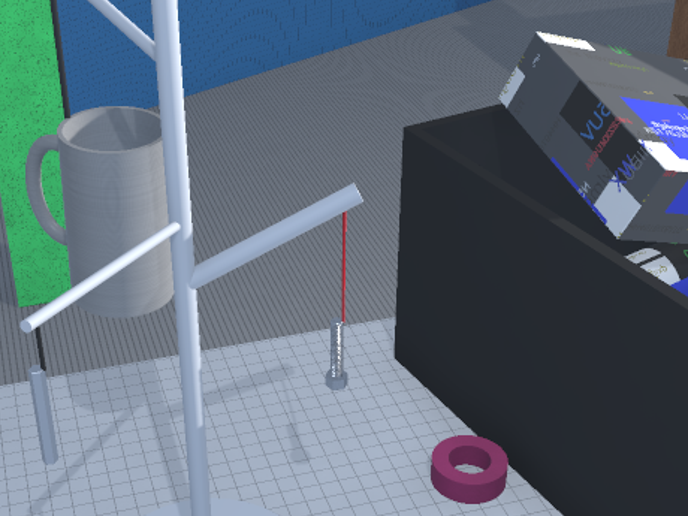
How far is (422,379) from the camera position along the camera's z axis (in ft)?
3.19

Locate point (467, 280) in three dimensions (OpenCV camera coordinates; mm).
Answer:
(93, 17, 871)

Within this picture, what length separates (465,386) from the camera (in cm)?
91.2

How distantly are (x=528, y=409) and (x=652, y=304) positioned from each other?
0.17 meters

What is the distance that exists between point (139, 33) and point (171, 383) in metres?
0.44

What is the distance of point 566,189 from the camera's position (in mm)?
1009

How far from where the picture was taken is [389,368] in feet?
3.26

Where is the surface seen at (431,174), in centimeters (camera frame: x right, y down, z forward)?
(6.7, -6.4, 87.8)

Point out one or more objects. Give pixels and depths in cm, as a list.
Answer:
- mug [109, 205]: 67.1 cm
- box [649, 139]: 79.0 cm

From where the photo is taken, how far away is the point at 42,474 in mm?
866

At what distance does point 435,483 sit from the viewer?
33.76 inches

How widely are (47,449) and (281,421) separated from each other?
1.345ft

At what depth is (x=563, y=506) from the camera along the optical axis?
0.83 metres

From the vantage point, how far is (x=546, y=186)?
99.4 cm
